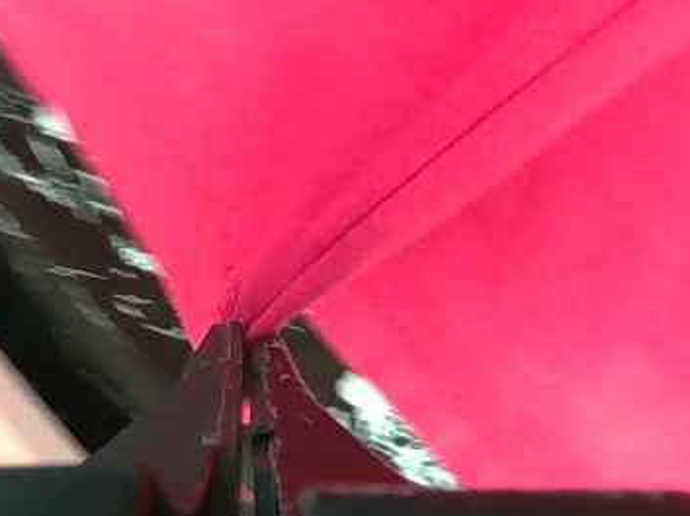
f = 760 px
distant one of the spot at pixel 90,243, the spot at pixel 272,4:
the spot at pixel 90,243
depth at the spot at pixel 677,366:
16.2 cm
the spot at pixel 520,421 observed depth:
18.1 cm
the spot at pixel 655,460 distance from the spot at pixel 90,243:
15.5 cm
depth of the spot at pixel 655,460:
17.3 cm
